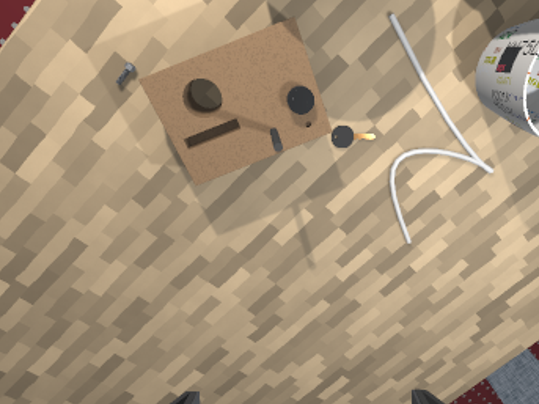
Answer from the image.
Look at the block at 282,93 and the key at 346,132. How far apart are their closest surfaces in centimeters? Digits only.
1.8
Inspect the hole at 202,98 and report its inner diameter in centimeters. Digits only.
3.8
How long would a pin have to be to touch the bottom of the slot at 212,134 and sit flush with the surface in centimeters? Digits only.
2.0
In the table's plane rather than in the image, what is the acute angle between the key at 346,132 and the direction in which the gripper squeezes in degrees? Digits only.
2
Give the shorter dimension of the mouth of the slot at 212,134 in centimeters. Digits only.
1.2
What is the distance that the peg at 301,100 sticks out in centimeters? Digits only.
1.1
